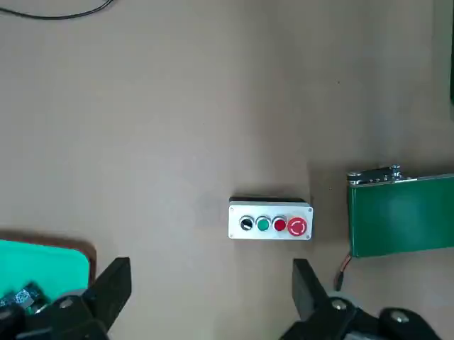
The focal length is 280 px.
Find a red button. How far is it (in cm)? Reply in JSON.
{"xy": [296, 224], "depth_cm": 54.0}
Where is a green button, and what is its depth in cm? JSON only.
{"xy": [264, 224], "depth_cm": 54.8}
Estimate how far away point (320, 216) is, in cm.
62.6
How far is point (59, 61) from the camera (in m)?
0.570
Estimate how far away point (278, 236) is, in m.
0.555
